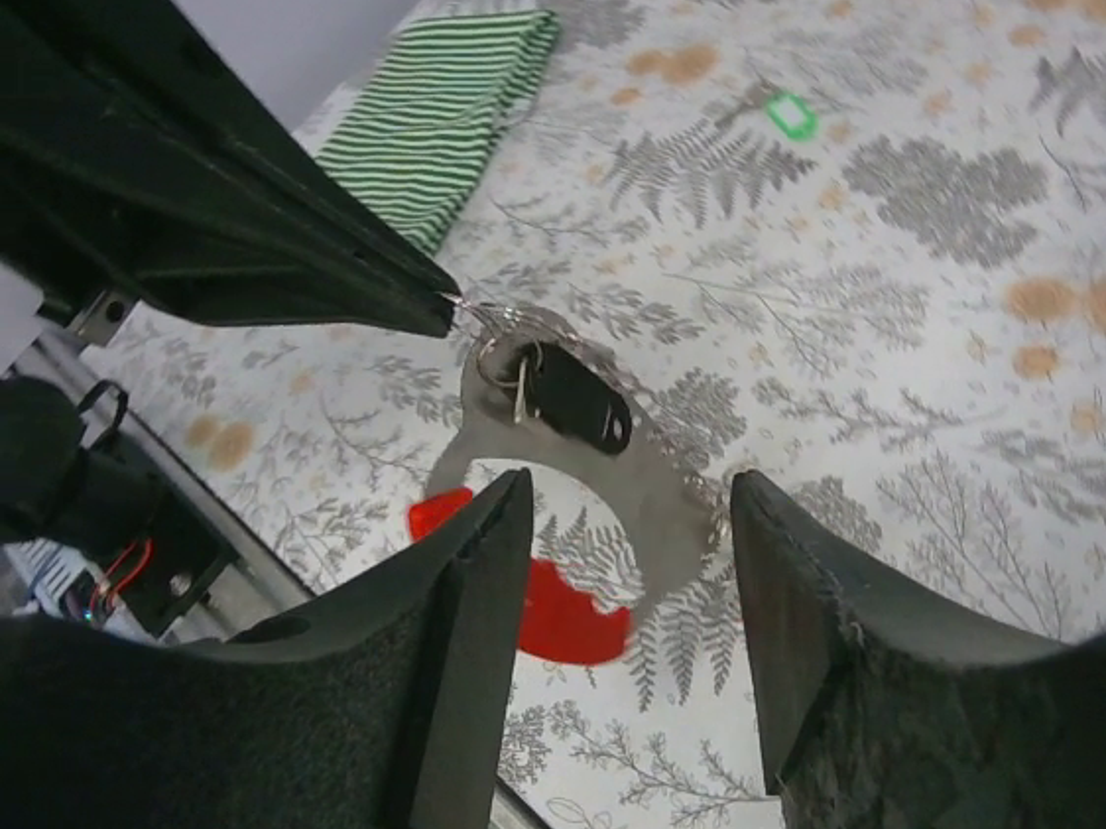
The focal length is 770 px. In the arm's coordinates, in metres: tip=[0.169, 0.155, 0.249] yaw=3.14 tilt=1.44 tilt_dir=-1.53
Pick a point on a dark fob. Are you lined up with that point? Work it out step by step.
Dark fob: pixel (573, 398)
Going straight down, the gripper lands at: (826, 699)
Error right in the image ≈ -0.039 m
Error up in the image ≈ 0.056 m
Image right, in the arm's axes = (cos(yaw), sin(yaw)) = (cos(3.14), sin(3.14)) = (-1.000, 0.002)
Image up, in the arm's axes = (-sin(yaw), cos(yaw)) = (-0.002, -1.000)
Move = error right * image right + error up * image up = -0.039 * (-1.000, 0.002) + 0.056 * (-0.002, -1.000) = (0.039, -0.056) m
Goal = tip + move = (0.169, 0.155) + (0.039, -0.056) = (0.208, 0.099) m
Length of the move = sqrt(0.039^2 + (-0.056)^2) = 0.068 m
Lined up (within 0.02 m)? 0.068 >= 0.02, so no
